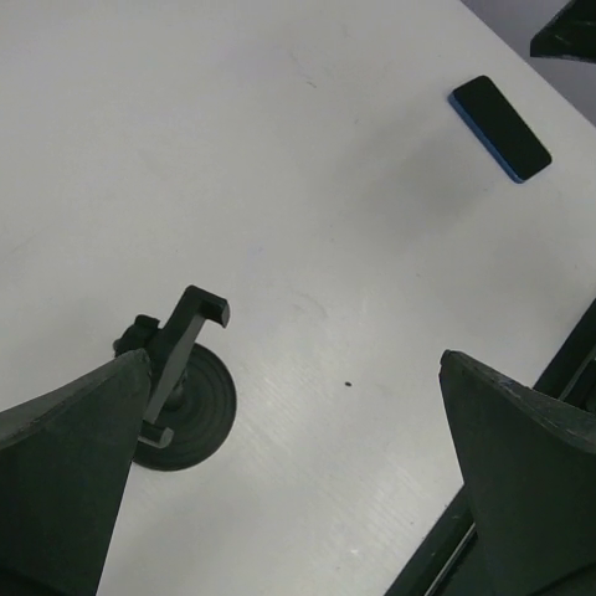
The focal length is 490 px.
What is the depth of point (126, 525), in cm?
38.5
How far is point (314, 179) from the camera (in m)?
0.528
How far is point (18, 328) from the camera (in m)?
0.411
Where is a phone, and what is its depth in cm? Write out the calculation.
Pixel: (479, 104)
Edges: (464, 83), (535, 173)
Size in the image = √((535 − 464)² + (173 − 83)²) = 115 px
Physical size ≈ 14.5 cm
Depth = focal length × physical size ÷ size in the image = 490 × 14.5 ÷ 115 = 61.8 cm
